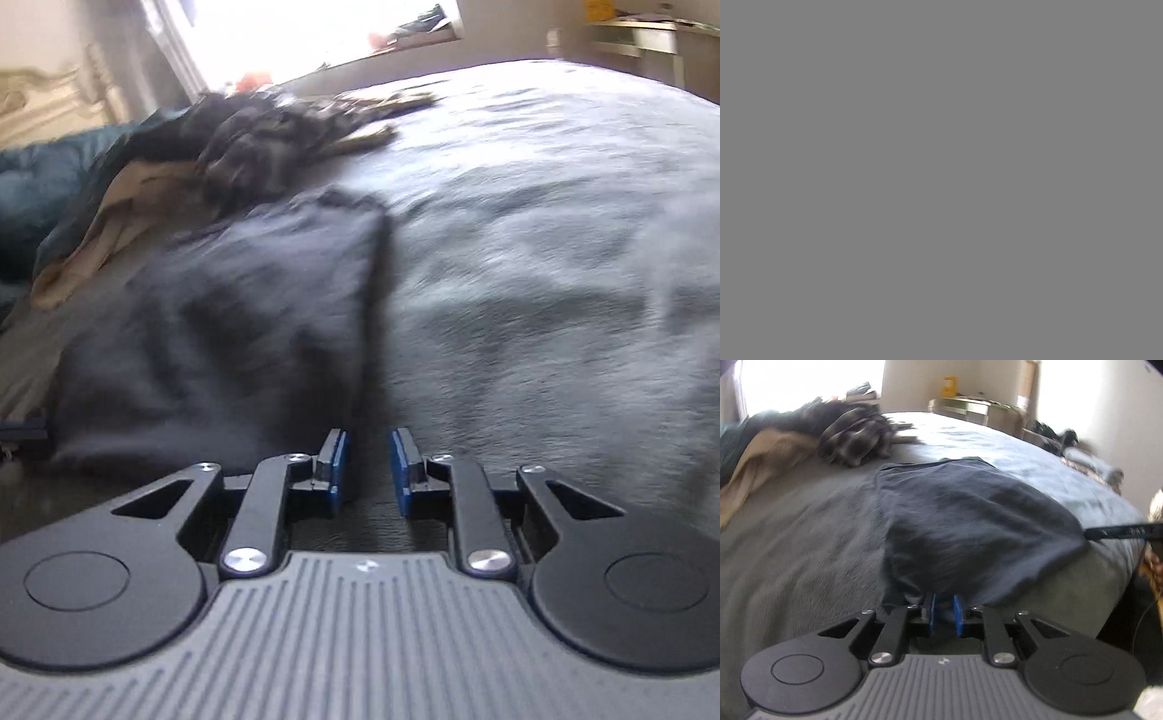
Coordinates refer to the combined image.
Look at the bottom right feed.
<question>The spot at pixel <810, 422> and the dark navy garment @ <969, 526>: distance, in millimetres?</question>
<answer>555 mm</answer>
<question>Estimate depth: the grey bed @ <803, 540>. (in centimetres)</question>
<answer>20.6 cm</answer>
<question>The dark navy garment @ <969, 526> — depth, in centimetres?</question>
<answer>21.2 cm</answer>
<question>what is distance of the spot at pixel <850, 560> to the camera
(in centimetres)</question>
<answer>19.0 cm</answer>
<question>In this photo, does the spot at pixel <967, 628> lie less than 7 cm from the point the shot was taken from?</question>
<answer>Nope</answer>
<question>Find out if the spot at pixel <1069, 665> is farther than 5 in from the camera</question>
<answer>Nope</answer>
